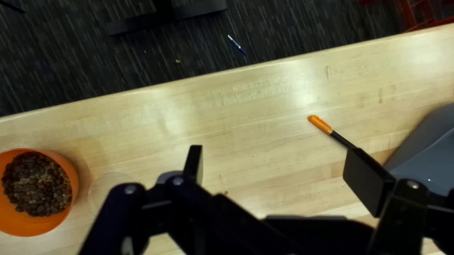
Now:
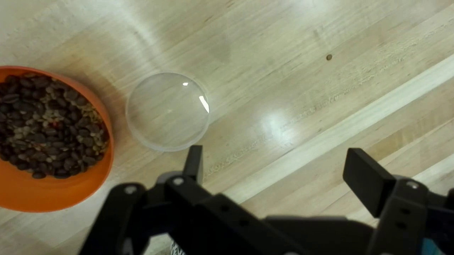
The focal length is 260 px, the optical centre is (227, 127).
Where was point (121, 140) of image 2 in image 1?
[80, 203]
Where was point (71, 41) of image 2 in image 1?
[77, 141]
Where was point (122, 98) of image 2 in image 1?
[91, 178]
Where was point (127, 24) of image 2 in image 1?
[111, 141]
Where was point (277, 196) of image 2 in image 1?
out of view
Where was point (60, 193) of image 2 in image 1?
[26, 226]
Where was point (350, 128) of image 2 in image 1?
hidden
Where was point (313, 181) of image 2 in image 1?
out of view
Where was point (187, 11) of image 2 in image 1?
[147, 144]
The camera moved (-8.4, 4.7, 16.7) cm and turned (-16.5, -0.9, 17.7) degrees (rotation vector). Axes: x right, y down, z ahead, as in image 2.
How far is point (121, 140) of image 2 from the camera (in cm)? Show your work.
Same point in image 1: (80, 203)
Lens distortion: small
Without the rotation = (80, 203) rotated by (16.5, 0.9, -17.7) degrees = (111, 164)
Parallax in y = 164 - 140 = 24 px
Pixels from centre = 164 - 127 = 37 px
Depth = (focal length * move down - pixels from centre * move ahead) / parallax = (260 * 4.7 - 37 * 16.7) / 24 = (1222 - 617.9) / 24 = 604.1 / 24 = 25.2 cm
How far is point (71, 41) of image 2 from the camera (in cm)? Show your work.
Same point in image 1: (77, 141)
Lens distortion: small
Without the rotation = (77, 141) rotated by (16.5, 0.9, -17.7) degrees = (82, 111)
Parallax in y = 111 - 41 = 70 px
Pixels from centre = 111 - 127 = -16 px
Depth = (focal length * move down - pixels from centre * move ahead) / parallax = (260 * 4.7 - (-16) * 16.7) / 70 = (1222 - (-267.2)) / 70 = 1489.2 / 70 = 21.3 cm
